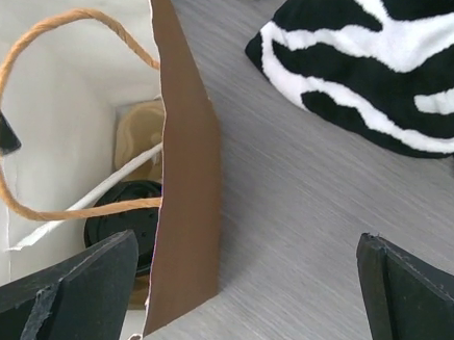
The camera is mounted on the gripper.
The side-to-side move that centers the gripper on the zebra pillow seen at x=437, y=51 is 6 inches to the right.
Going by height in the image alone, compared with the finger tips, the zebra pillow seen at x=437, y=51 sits higher.
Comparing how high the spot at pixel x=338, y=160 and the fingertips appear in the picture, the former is higher.
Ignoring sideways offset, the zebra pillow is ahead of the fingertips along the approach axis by 10 inches.
